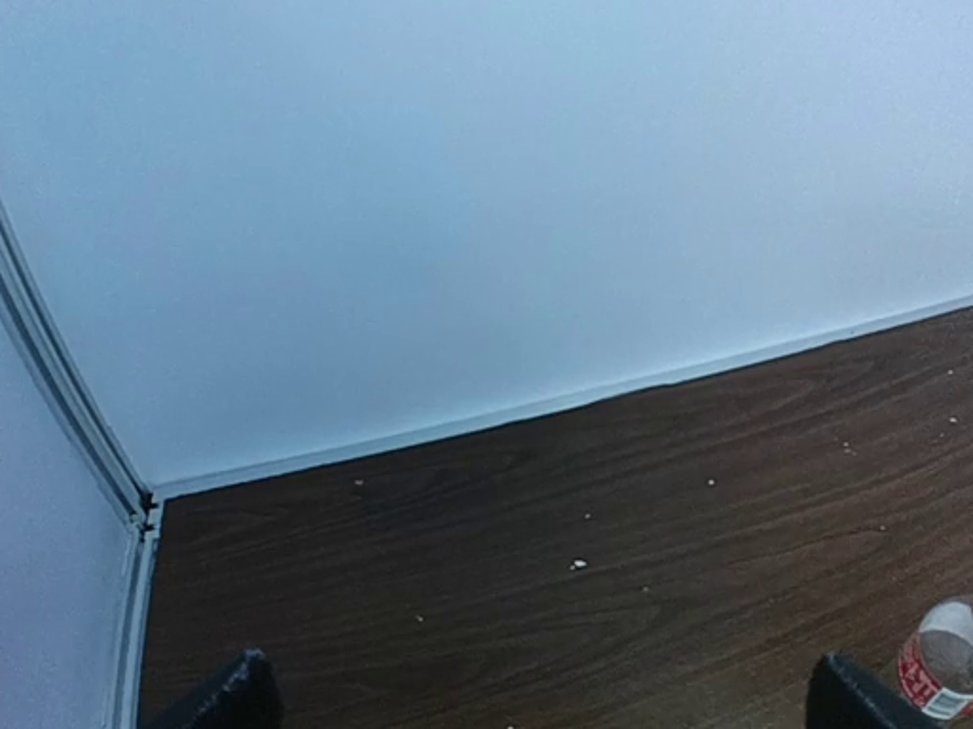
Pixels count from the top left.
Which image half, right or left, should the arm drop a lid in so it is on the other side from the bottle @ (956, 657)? Left
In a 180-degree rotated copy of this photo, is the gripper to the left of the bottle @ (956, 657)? No
